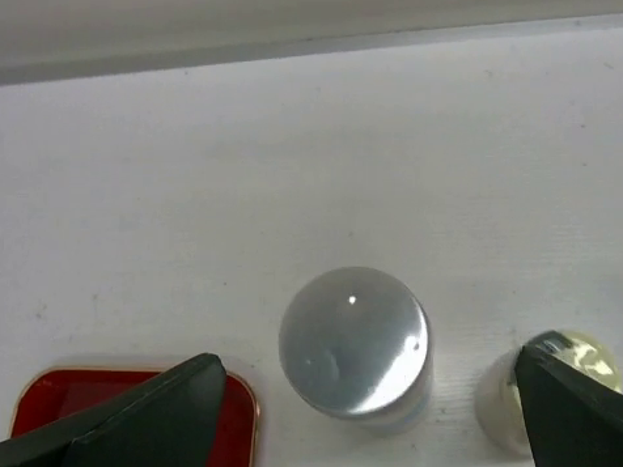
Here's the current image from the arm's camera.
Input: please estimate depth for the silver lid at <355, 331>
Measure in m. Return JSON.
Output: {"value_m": 0.193}
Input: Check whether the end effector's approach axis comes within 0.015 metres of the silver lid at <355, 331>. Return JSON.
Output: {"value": false}
